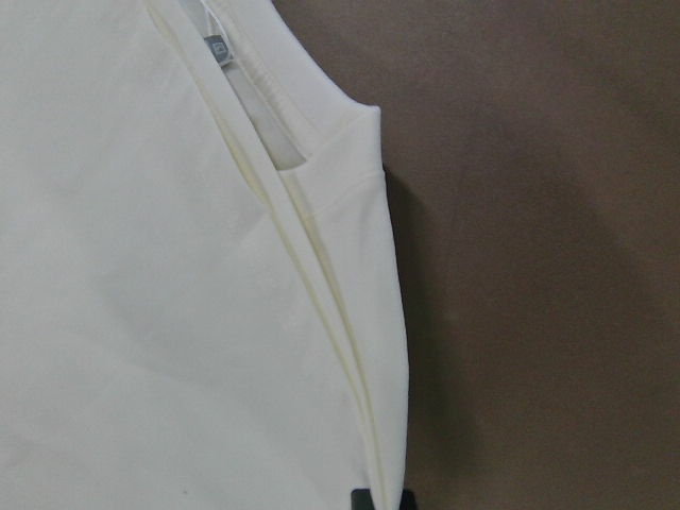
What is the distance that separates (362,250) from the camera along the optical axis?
0.187 meters

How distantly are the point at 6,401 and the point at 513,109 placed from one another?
29.7cm

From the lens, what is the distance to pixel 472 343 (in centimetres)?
19.3

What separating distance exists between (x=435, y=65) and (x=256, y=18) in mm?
80

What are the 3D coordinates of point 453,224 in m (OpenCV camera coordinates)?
(0.044, -0.011, 0.193)

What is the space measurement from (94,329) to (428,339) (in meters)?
0.167

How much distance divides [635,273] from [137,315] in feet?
0.703

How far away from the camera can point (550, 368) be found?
0.607 feet

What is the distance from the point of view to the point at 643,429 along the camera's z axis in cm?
17.7

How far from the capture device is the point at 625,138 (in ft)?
0.570

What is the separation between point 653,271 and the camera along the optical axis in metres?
0.173

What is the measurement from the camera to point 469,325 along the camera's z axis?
193 millimetres

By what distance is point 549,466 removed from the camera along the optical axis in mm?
187

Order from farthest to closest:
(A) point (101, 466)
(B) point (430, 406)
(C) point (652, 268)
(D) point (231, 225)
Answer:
(A) point (101, 466) → (D) point (231, 225) → (B) point (430, 406) → (C) point (652, 268)

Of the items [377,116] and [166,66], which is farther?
[166,66]

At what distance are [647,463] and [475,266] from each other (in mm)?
93

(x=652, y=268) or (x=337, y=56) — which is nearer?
(x=652, y=268)

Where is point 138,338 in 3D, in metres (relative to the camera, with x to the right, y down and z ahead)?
(-0.098, 0.041, 0.238)

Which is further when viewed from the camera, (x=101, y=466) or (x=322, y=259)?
(x=101, y=466)

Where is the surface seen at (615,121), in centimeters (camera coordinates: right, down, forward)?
(9.8, -4.7, 17.4)

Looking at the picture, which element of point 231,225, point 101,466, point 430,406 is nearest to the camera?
point 430,406

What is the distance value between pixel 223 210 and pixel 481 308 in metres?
0.119

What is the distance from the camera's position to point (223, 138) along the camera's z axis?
21.8 cm
